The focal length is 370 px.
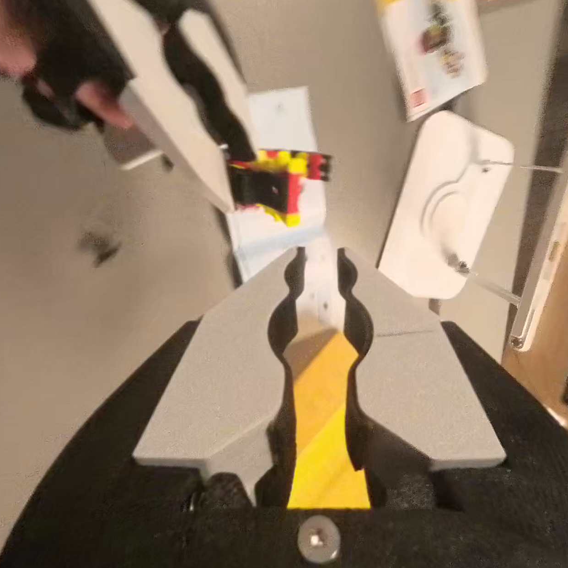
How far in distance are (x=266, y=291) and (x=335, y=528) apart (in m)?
0.067

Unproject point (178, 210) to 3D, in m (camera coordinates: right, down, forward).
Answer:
(-0.095, -0.069, 0.355)

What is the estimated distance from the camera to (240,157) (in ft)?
0.636

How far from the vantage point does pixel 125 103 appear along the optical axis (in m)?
0.161

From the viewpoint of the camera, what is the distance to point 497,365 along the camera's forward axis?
0.254 ft

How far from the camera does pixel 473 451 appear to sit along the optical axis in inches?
2.43

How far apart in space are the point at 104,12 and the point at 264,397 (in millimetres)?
166

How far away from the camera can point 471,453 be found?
0.061 metres

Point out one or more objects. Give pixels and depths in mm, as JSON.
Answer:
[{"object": "grey table", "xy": [2, 272], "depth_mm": 326}, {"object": "open instruction booklet", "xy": [282, 110], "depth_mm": 352}, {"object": "assembly", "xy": [268, 192], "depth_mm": 176}]

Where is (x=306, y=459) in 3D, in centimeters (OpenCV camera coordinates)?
(3.6, 25.5, 53.4)

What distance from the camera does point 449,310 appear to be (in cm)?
54.1

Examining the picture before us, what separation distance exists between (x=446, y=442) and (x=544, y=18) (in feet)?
1.885

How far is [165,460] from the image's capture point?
0.219 ft

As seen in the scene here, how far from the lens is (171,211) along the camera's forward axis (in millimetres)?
354
